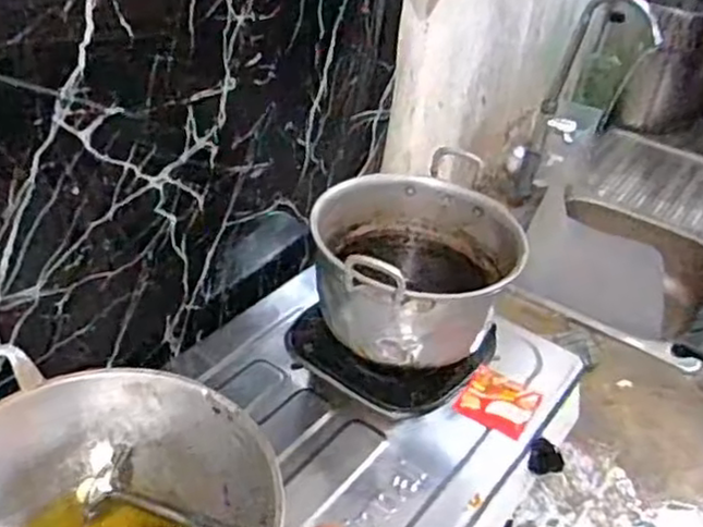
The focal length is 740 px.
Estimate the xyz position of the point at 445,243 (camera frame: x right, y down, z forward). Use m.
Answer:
(0.113, -0.024, 0.896)

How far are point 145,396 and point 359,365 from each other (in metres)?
0.253

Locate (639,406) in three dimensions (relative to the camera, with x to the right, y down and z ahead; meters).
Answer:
(0.381, 0.190, 0.986)

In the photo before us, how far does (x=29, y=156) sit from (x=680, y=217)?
1174 millimetres

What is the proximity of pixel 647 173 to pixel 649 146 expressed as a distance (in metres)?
0.055

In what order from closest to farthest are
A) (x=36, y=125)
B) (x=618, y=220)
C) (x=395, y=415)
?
(x=36, y=125) → (x=395, y=415) → (x=618, y=220)

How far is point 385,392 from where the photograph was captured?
2.670ft

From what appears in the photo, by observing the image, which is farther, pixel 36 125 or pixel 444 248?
pixel 444 248

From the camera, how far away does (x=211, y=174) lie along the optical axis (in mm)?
804

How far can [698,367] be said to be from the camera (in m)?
1.033

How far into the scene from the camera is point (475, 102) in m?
1.099

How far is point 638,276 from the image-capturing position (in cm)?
110.7

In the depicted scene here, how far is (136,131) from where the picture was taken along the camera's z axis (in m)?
0.688

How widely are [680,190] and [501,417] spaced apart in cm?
88.3

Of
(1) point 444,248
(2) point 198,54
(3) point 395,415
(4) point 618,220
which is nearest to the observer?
(2) point 198,54

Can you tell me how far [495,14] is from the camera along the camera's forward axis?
103.3 centimetres

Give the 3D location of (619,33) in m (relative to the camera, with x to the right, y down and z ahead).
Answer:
(0.530, -0.456, 1.471)

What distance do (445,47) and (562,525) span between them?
2.107ft

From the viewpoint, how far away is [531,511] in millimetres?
849

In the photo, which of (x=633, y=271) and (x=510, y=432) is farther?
(x=633, y=271)

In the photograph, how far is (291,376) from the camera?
85.0 cm

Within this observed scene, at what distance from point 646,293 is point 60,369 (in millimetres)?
822

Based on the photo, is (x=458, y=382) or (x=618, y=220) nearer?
(x=458, y=382)
